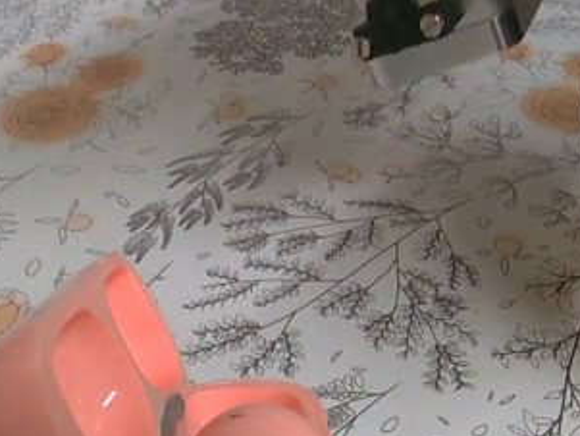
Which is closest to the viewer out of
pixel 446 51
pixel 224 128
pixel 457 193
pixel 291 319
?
pixel 446 51

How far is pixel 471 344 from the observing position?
0.735 ft

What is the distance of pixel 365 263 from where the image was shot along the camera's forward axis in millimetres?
251

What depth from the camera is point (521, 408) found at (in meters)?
0.206

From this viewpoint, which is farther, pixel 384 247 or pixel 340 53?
pixel 340 53

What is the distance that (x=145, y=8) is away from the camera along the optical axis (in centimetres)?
40.2

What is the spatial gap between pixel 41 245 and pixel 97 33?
162 mm

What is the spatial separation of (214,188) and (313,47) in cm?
11.9

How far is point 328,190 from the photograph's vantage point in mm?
281

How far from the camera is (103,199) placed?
27.5 centimetres

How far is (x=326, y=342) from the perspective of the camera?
8.80 inches

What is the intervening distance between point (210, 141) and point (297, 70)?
0.068 meters

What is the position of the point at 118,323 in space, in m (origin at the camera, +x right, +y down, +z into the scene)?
(-0.021, 0.013, 0.090)

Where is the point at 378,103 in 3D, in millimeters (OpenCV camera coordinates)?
(37, -48, 329)

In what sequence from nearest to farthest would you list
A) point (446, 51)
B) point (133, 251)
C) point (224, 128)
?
point (446, 51) → point (133, 251) → point (224, 128)

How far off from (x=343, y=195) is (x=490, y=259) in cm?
5.8

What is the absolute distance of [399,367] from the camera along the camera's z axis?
0.709 ft

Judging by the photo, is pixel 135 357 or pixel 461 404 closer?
pixel 135 357

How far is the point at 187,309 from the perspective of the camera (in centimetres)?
23.2

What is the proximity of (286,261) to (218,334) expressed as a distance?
0.127 feet

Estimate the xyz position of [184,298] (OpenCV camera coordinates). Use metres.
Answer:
(-0.034, 0.026, 0.236)

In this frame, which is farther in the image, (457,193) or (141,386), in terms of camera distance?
(457,193)

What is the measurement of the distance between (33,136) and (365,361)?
0.173 m
